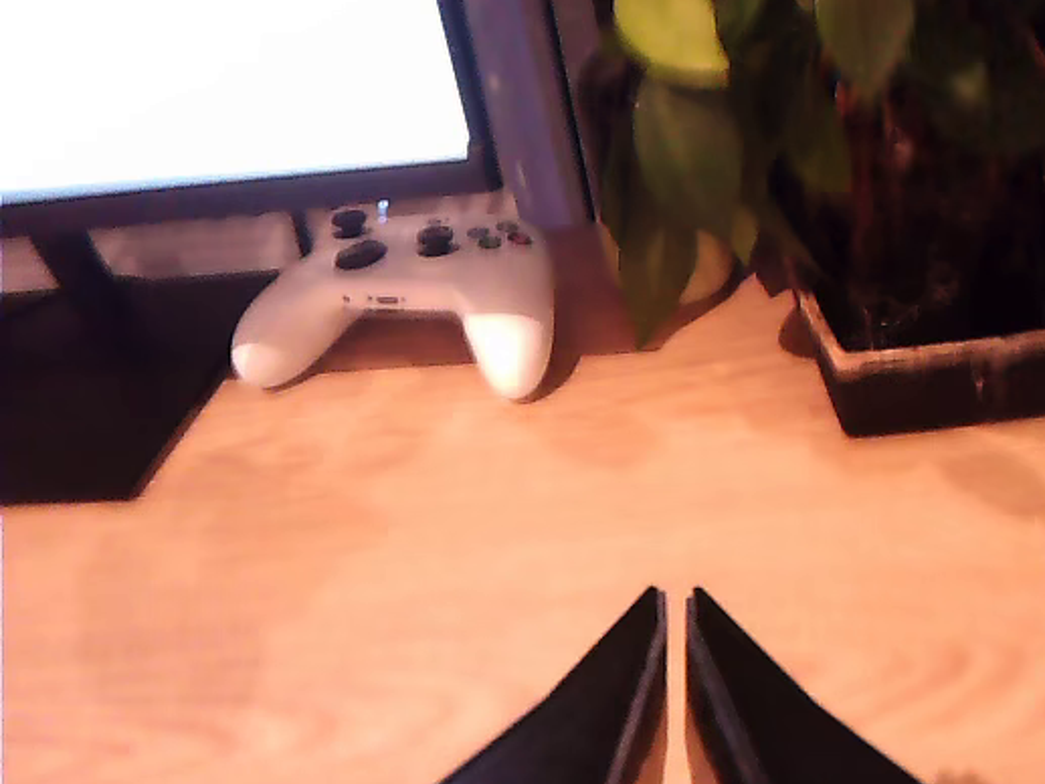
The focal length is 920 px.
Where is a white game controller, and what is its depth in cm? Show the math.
Location: (403, 296)
Edges: (270, 285), (555, 299)
Apparent size = sqrt((555 - 270)^2 + (299 - 285)^2) = 285 px
Physical size: about 14.2 cm
Depth = focal length * physical size / apparent size = 920 * 14.2 / 285 = 45.8 cm
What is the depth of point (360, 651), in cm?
31.4
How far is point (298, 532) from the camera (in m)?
0.37
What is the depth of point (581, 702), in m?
0.10
